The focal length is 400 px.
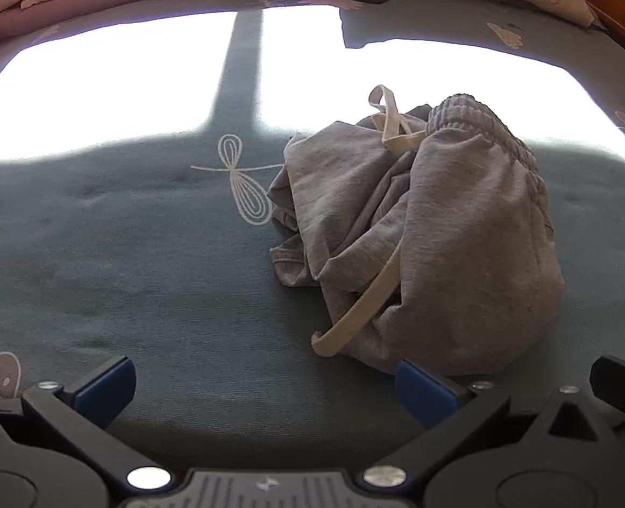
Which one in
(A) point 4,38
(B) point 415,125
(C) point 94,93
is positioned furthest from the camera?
(A) point 4,38

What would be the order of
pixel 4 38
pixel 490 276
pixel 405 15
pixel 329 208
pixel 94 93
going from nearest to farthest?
pixel 490 276 → pixel 329 208 → pixel 94 93 → pixel 405 15 → pixel 4 38

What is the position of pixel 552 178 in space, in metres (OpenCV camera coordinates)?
(0.294, -0.092, 0.423)

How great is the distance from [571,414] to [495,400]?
2.1cm

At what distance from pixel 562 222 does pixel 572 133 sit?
0.686 ft

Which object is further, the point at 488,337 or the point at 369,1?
the point at 369,1

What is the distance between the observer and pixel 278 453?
0.838ft

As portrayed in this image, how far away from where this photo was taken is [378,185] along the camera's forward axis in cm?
30.0

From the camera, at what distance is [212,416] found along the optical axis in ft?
0.883

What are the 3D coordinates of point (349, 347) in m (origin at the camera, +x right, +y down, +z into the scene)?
(0.026, 0.063, 0.268)

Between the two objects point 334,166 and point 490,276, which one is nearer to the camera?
point 490,276

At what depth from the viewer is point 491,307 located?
0.817 ft

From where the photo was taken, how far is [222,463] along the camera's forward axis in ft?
0.823

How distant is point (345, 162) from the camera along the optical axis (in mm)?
308

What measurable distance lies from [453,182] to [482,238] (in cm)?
4.1

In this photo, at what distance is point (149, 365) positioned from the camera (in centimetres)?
29.1

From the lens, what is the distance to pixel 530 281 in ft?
0.824

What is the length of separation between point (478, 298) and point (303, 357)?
0.136 metres

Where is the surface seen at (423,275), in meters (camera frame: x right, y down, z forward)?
(0.065, 0.012, 0.232)

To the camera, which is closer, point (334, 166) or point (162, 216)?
point (334, 166)

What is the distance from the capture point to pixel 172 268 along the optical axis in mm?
345

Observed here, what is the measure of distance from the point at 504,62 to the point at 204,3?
2.222 feet

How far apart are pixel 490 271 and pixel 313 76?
16.28 inches
